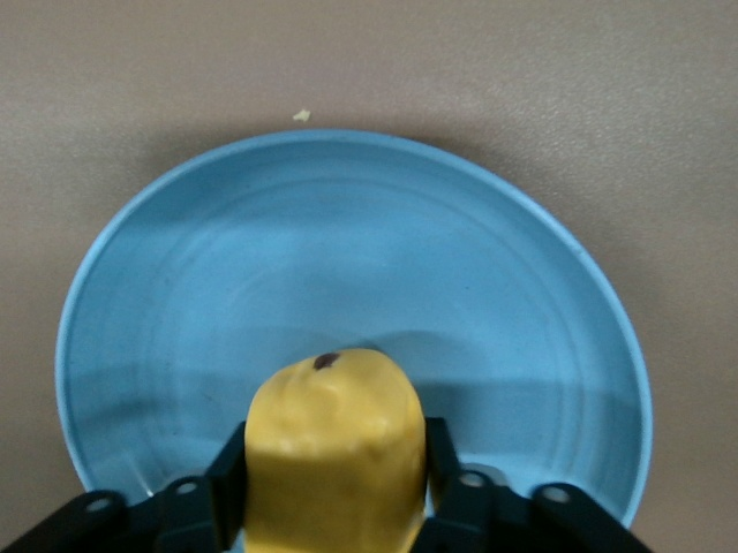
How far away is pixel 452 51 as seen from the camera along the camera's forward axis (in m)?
0.130

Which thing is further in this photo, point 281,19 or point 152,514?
point 281,19

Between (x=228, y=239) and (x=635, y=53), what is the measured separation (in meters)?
0.134

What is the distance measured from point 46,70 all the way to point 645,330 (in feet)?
0.712

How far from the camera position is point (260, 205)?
0.143 metres

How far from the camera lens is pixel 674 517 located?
15.8 cm

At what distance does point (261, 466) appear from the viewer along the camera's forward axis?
12.4 cm

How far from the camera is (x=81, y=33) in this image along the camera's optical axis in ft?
0.477

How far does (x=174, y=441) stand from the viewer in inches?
6.72

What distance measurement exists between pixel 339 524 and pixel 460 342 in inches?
2.60

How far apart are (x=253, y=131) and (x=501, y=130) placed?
0.079 metres

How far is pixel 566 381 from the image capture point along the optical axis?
0.459 feet

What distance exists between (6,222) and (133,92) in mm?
75

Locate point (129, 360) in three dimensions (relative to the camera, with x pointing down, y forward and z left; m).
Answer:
(0.030, 0.161, 0.088)

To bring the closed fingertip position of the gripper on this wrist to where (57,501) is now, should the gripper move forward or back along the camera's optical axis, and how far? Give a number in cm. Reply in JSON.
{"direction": "forward", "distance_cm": 3.8}

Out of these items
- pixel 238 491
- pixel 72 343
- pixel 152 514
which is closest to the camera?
pixel 152 514

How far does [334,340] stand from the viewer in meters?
0.157

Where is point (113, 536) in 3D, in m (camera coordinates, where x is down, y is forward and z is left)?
(0.059, 0.101, 0.059)

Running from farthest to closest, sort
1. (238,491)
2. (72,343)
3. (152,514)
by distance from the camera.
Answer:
(72,343) → (238,491) → (152,514)

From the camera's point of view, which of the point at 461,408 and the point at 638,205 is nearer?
the point at 638,205

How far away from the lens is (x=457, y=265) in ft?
0.462

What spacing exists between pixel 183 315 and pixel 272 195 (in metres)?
0.057

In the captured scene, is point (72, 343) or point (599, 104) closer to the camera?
point (599, 104)

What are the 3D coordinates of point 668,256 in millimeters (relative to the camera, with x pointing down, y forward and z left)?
(-7, 136, -91)

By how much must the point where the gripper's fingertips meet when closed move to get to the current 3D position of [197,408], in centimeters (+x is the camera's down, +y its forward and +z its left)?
(-1.1, 0.4, 5.5)

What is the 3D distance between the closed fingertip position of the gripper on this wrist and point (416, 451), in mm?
44

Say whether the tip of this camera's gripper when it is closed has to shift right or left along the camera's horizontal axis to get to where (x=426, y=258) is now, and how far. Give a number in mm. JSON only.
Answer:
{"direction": "right", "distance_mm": 28}
